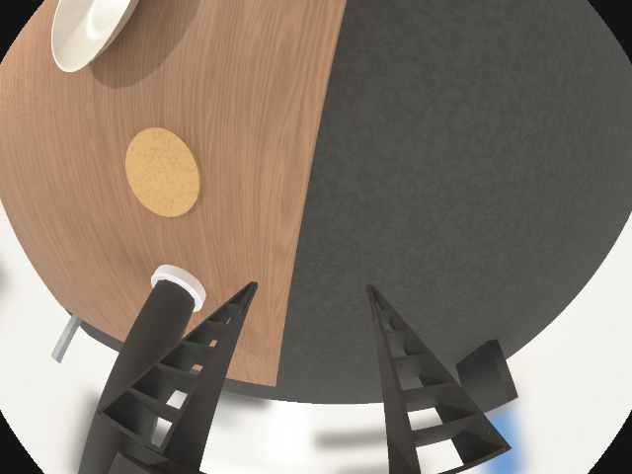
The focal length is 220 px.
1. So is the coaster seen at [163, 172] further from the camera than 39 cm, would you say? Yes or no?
no
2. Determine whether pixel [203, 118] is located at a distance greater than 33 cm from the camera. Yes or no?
no
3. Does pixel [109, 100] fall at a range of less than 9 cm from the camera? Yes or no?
no
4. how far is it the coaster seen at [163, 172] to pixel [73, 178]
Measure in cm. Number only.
19.9
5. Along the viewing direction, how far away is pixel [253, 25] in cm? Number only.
11.3
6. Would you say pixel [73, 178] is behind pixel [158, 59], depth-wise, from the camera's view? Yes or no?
yes
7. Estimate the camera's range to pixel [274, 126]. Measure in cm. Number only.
16.7
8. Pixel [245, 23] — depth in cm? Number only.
11.1
